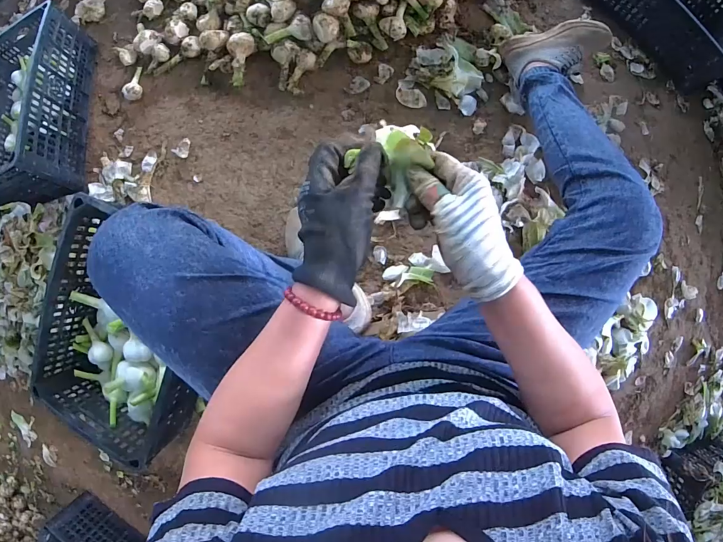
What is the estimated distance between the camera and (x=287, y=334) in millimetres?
338

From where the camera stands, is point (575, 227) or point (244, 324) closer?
point (244, 324)

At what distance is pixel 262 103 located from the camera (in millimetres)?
741

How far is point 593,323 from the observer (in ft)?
1.450

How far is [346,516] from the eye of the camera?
0.203 m

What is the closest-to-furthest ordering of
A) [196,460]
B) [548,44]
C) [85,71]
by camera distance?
[196,460]
[548,44]
[85,71]

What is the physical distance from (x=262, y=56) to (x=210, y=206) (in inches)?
13.82

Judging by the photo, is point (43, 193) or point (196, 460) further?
point (43, 193)

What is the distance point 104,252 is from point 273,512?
31.3cm

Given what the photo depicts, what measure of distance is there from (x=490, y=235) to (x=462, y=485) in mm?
198

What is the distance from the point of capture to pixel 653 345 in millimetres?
738

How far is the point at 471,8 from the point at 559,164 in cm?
46.0

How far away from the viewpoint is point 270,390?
0.332m

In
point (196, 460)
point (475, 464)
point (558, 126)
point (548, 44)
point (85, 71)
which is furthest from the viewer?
point (85, 71)

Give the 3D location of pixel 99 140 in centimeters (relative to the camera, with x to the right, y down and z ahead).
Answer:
(-63.7, -31.9, 74.6)

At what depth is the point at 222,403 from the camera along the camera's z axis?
0.334 meters

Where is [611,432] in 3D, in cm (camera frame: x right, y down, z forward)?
(23.2, 14.8, 27.4)

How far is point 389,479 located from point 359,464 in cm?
3.0

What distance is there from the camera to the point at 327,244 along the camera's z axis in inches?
12.96

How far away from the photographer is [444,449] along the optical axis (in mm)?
254

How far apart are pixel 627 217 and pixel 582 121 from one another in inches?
8.14

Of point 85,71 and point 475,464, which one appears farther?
point 85,71

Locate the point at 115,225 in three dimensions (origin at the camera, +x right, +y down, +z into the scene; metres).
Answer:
(-0.266, -0.047, 0.354)
